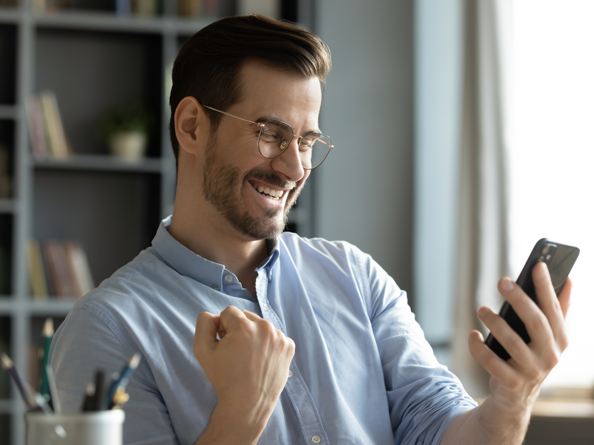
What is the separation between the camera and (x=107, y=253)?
358cm

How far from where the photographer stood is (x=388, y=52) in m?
3.42

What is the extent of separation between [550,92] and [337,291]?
1633mm

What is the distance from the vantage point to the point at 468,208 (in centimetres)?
292

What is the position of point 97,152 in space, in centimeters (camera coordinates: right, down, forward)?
(-104, -37, 359)

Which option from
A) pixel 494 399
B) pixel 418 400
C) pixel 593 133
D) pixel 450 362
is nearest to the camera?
pixel 494 399

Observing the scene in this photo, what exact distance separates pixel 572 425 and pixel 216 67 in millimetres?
1539

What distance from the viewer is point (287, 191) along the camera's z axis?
1.39 metres

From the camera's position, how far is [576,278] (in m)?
2.42

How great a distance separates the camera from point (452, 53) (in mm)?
3323

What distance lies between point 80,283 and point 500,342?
278 cm

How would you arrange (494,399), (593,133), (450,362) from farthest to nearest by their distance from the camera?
1. (450,362)
2. (593,133)
3. (494,399)

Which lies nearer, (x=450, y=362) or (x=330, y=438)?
(x=330, y=438)

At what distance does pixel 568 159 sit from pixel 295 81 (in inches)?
61.3

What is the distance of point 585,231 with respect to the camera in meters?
2.44

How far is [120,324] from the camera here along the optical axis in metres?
1.15

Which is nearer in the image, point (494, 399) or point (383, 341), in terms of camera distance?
point (494, 399)

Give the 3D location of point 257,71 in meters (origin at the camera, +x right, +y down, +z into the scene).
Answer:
(-0.08, -0.29, 1.34)

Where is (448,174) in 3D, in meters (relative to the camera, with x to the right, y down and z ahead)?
(0.73, -0.23, 3.37)

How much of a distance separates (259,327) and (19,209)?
2552 mm

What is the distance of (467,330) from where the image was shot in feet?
9.47

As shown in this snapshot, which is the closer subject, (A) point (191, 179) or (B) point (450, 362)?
(A) point (191, 179)

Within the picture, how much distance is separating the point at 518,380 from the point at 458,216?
2.07 metres
